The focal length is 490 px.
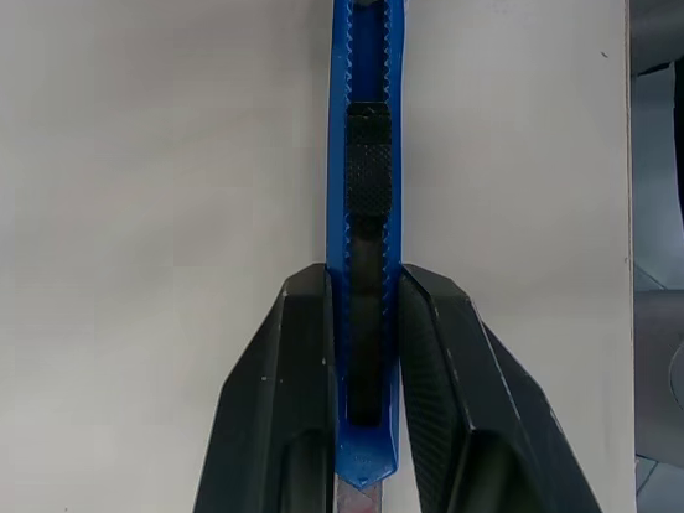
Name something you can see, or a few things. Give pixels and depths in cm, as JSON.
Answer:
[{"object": "blue cutter", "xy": [363, 172], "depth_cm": 9.1}]

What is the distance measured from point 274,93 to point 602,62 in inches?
2.98

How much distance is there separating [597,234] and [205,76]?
0.094 meters

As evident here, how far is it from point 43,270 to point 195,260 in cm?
3.4

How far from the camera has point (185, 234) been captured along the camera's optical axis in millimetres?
105

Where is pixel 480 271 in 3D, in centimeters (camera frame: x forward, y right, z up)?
(10.8, 3.0, -0.3)

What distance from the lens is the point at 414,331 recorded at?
0.261 ft

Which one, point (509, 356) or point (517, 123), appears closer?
point (509, 356)

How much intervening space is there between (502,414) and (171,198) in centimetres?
7.9

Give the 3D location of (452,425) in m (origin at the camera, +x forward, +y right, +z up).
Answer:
(0.062, 0.014, -0.021)

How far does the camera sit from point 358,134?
93 millimetres

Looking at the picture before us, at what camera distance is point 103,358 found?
0.341ft

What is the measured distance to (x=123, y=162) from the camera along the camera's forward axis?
10.6cm

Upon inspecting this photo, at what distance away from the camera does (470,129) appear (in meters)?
0.110

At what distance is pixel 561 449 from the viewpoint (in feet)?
0.196

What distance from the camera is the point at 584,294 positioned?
109 millimetres

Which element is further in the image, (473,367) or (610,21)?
(610,21)
